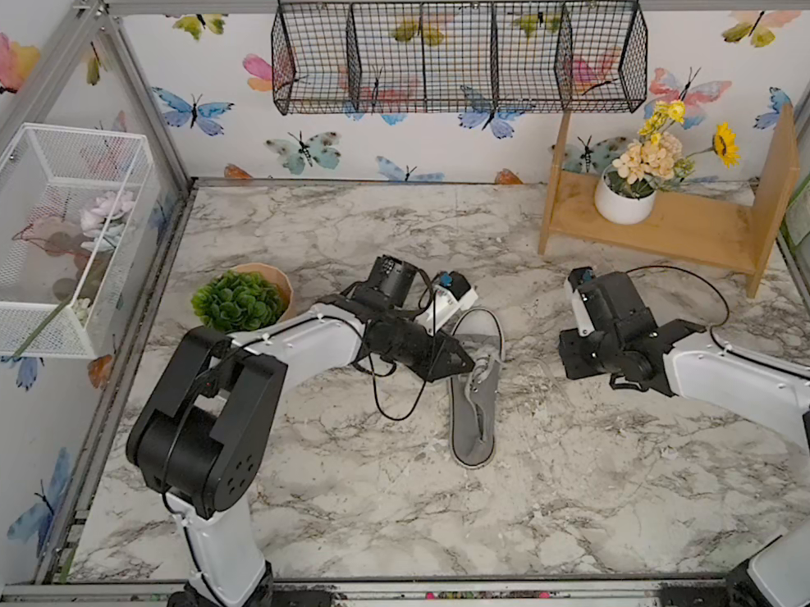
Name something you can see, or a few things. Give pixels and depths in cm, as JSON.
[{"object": "wooden shelf rack", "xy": [737, 229], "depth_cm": 106.5}, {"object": "flowers in white pot", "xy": [628, 190], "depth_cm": 102.1}]
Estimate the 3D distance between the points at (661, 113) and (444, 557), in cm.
67.1
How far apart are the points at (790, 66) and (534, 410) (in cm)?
73.1
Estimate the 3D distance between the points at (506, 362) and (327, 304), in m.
0.374
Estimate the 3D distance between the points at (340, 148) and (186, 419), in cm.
77.2
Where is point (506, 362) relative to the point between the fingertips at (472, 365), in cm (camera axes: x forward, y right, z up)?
6.7, 5.7, -0.8
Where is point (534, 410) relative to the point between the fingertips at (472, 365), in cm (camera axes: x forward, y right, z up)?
2.5, 9.5, -7.3
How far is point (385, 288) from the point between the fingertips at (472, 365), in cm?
21.2
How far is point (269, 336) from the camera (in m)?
0.573
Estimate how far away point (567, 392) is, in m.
0.954
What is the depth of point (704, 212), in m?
1.081
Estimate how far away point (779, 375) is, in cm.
54.2
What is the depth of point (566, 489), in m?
0.862
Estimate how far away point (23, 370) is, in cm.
83.3
